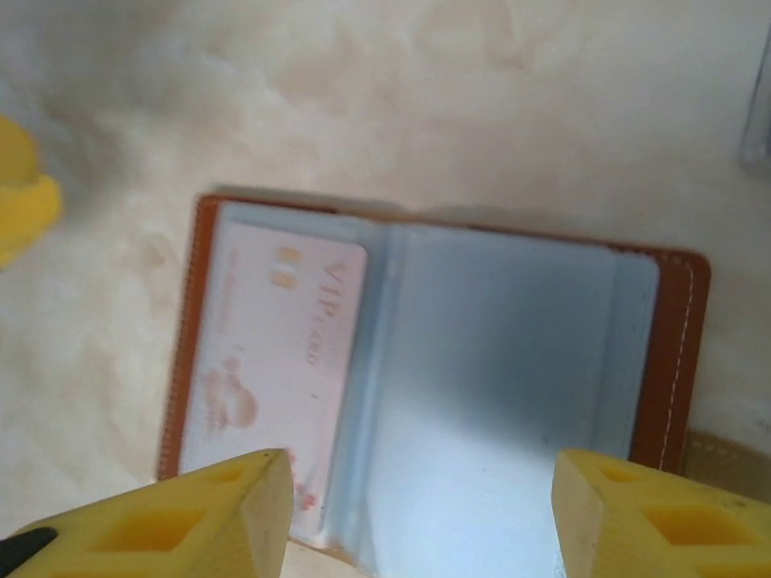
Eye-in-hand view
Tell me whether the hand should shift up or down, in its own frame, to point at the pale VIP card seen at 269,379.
Down
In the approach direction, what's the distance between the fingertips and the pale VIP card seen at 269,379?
60 mm
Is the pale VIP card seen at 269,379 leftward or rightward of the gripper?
Left
